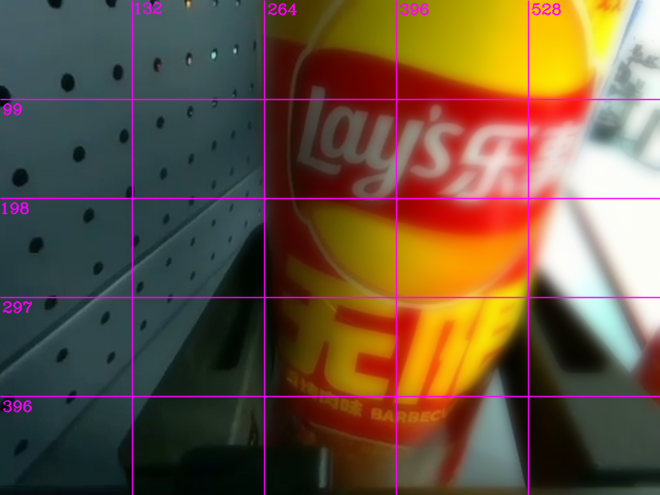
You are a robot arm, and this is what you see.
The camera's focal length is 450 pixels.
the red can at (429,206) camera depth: 2.6 inches
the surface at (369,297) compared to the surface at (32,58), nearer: the surface at (369,297)
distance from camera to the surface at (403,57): 2.2 inches
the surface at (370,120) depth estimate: 2.4 inches
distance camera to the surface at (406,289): 2.8 inches
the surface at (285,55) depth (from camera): 2.5 inches
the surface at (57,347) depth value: 7.5 inches
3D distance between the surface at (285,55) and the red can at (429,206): 1.2 inches
